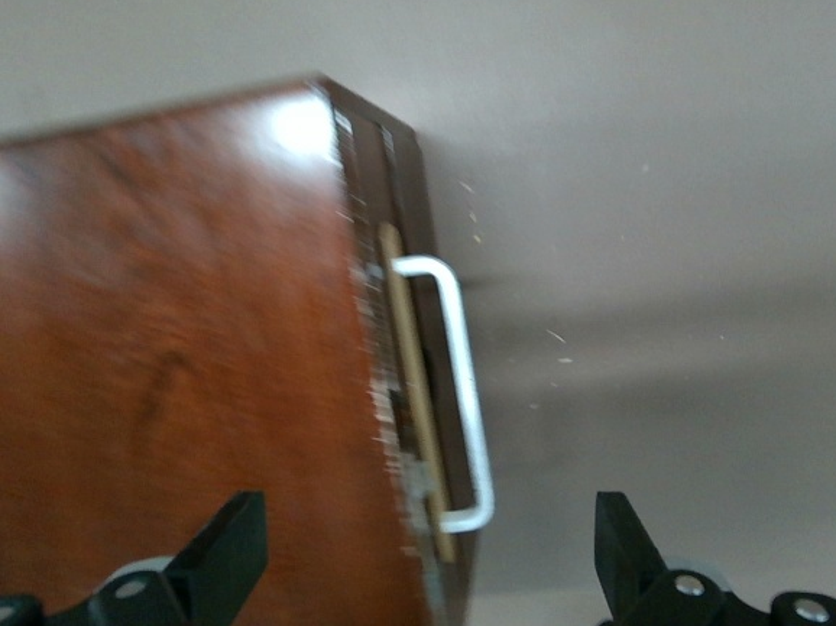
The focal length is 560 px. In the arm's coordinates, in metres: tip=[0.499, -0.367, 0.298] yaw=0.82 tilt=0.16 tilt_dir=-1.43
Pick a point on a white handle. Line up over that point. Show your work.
White handle: at (415, 265)
Spot straight below the gripper: (493, 294)
Error right in the picture ≈ -0.032 m
Error up in the picture ≈ 0.049 m
Picture right, in the arm's axes = (cos(yaw), sin(yaw)) = (cos(0.82), sin(0.82)) = (0.682, 0.731)
Picture up, in the arm's axes = (-sin(yaw), cos(yaw)) = (-0.731, 0.682)
Move = error right × picture right + error up × picture up = -0.032 × (0.682, 0.731) + 0.049 × (-0.731, 0.682) = (-0.058, 0.010) m
Goal = tip + move = (0.499, -0.367) + (-0.058, 0.010) = (0.441, -0.357) m
Distance to move = √((-0.058)² + 0.010²) = 0.059 m
Lined up before the move (within 0.02 m)? 0.059 ≥ 0.02, so no
